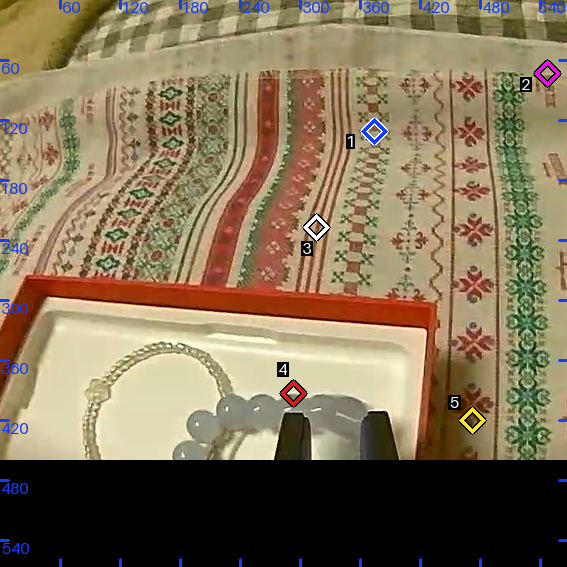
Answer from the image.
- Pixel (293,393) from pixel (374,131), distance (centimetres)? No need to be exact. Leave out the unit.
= 18
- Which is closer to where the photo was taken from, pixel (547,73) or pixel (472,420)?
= pixel (472,420)
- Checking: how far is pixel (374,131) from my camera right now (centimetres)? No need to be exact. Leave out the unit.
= 31
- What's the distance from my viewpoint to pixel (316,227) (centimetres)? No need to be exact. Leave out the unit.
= 26
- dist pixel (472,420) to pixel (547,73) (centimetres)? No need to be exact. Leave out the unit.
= 21
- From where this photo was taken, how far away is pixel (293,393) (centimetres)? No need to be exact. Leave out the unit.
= 18
